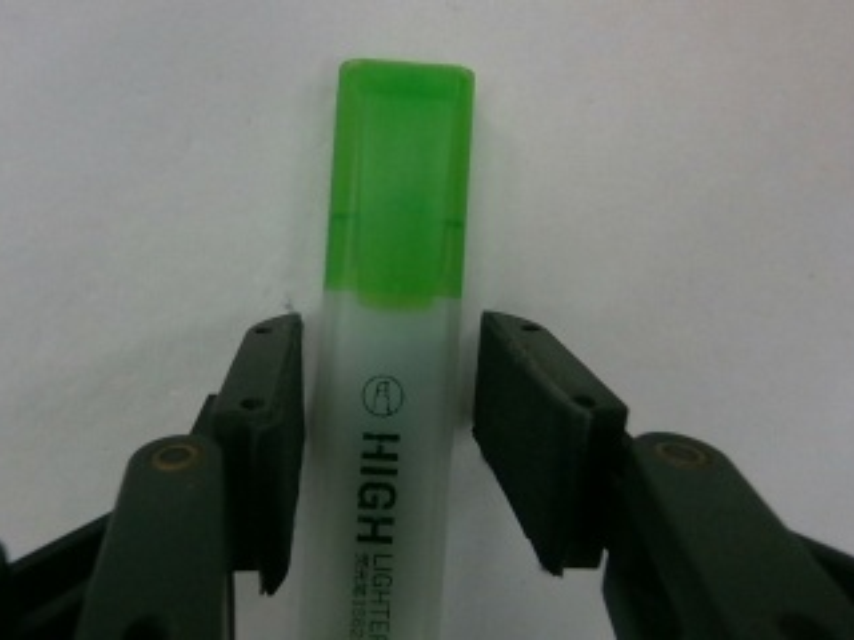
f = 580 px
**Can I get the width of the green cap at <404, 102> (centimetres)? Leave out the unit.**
2.3

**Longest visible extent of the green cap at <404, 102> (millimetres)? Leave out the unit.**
42

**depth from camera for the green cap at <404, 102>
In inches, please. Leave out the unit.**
3.9

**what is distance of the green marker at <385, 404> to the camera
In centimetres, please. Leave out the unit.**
9.9

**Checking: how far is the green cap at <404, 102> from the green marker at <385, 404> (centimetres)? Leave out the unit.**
5.2

